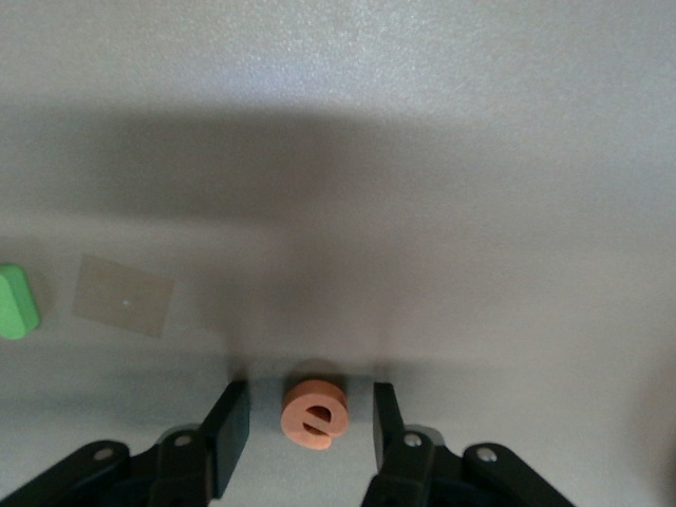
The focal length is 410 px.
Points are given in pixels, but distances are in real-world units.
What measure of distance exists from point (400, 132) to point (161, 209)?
0.080 m

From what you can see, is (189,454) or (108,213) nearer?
(189,454)

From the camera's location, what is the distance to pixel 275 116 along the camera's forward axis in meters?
0.123

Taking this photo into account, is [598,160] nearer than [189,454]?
No

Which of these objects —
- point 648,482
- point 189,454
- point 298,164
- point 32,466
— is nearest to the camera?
point 189,454

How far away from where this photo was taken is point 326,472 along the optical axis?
17.1 centimetres

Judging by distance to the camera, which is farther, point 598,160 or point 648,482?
point 648,482

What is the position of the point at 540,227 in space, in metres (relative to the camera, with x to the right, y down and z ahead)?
(0.070, -0.010, 0.142)

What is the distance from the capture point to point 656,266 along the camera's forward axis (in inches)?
5.92

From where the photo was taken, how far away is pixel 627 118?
0.131 metres

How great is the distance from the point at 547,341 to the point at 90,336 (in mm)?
169

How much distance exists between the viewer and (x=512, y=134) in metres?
0.130

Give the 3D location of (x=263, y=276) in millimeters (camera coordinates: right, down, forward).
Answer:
(-26, 7, 140)

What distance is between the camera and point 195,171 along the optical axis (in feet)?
0.415

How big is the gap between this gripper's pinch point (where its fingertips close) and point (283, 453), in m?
0.025

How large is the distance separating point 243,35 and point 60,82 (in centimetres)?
5.4

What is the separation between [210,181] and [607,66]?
0.129 metres

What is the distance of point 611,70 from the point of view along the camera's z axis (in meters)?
0.126

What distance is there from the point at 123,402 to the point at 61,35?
0.123 meters

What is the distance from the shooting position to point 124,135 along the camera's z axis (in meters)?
0.121

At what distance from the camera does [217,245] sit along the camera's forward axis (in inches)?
5.31

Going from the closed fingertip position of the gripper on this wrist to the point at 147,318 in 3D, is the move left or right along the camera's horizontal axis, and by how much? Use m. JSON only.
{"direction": "left", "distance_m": 0.056}

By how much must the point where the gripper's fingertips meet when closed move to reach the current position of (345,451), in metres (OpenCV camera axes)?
(0.013, 0.021, 0.004)

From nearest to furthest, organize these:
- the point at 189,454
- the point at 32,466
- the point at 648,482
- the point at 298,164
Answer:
the point at 189,454, the point at 298,164, the point at 32,466, the point at 648,482

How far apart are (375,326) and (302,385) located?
3.5 cm

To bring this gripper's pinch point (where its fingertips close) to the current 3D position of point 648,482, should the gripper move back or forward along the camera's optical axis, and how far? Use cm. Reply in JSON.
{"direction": "forward", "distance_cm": 2.3}

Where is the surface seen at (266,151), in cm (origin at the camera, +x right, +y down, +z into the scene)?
(-2.3, -3.2, 12.6)
